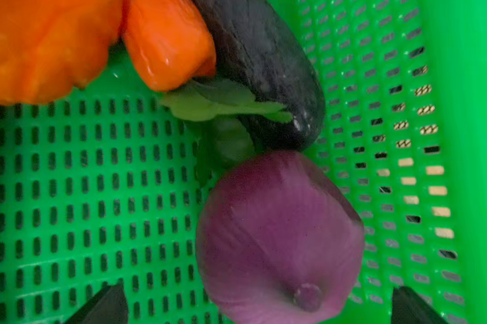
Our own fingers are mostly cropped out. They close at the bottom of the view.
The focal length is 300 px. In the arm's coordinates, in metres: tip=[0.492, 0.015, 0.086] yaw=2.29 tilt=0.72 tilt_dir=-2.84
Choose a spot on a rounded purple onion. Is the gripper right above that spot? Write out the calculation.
Rounded purple onion: at (278, 242)
Where the gripper would land: (236, 289)
Gap right in the picture ≈ 0.013 m
Gap up in the picture ≈ 0.016 m
Picture right, in the arm's axes = (cos(yaw), sin(yaw)) = (cos(2.29), sin(2.29)) = (-0.659, 0.752)
Picture up, in the arm's axes = (-sin(yaw), cos(yaw)) = (-0.752, -0.659)
Move = gap right × picture right + gap up × picture up = 0.013 × (-0.659, 0.752) + 0.016 × (-0.752, -0.659) = (-0.021, -0.001) m
Goal = tip + move = (0.492, 0.015) + (-0.021, -0.001) = (0.471, 0.014) m
Distance to move = √((-0.021)² + (-0.001)²) = 0.021 m
Lined up (within 0.02 m)? 0.021 ≥ 0.02, so no
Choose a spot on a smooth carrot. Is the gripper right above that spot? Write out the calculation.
Smooth carrot: at (165, 29)
Where the gripper would land: (236, 289)
Gap right in the picture ≈ -0.029 m
Gap up in the picture ≈ 0.097 m
Picture right, in the arm's axes = (cos(yaw), sin(yaw)) = (cos(2.29), sin(2.29)) = (-0.659, 0.752)
Picture up, in the arm's axes = (-sin(yaw), cos(yaw)) = (-0.752, -0.659)
Move = gap right × picture right + gap up × picture up = -0.029 × (-0.659, 0.752) + 0.097 × (-0.752, -0.659) = (-0.054, -0.086) m
Goal = tip + move = (0.492, 0.015) + (-0.054, -0.086) = (0.438, -0.071) m
Distance to move = √((-0.054)² + (-0.086)²) = 0.102 m
Lined up (within 0.02 m)? 0.102 ≥ 0.02, so no
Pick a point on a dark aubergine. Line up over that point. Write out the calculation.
Dark aubergine: at (252, 47)
Where the gripper would land: (236, 289)
Gap right in the picture ≈ 0.011 m
Gap up in the picture ≈ 0.096 m
Picture right, in the arm's axes = (cos(yaw), sin(yaw)) = (cos(2.29), sin(2.29)) = (-0.659, 0.752)
Picture up, in the arm's axes = (-sin(yaw), cos(yaw)) = (-0.752, -0.659)
Move = gap right × picture right + gap up × picture up = 0.011 × (-0.659, 0.752) + 0.096 × (-0.752, -0.659) = (-0.079, -0.055) m
Goal = tip + move = (0.492, 0.015) + (-0.079, -0.055) = (0.413, -0.040) m
Distance to move = √((-0.079)² + (-0.055)²) = 0.096 m
Lined up before moving (within 0.02 m)? 0.096 ≥ 0.02, so no
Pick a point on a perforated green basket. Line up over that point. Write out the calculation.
Perforated green basket: at (471, 107)
Where the gripper would land: (236, 289)
Gap right in the picture ≈ 0.073 m
Gap up in the picture ≈ 0.060 m
Picture right, in the arm's axes = (cos(yaw), sin(yaw)) = (cos(2.29), sin(2.29)) = (-0.659, 0.752)
Picture up, in the arm's axes = (-sin(yaw), cos(yaw)) = (-0.752, -0.659)
Move = gap right × picture right + gap up × picture up = 0.073 × (-0.659, 0.752) + 0.060 × (-0.752, -0.659) = (-0.093, 0.015) m
Goal = tip + move = (0.492, 0.015) + (-0.093, 0.015) = (0.399, 0.030) m
Distance to move = √((-0.093)² + 0.015²) = 0.094 m
Lined up before moving (within 0.02 m)? 0.094 ≥ 0.02, so no
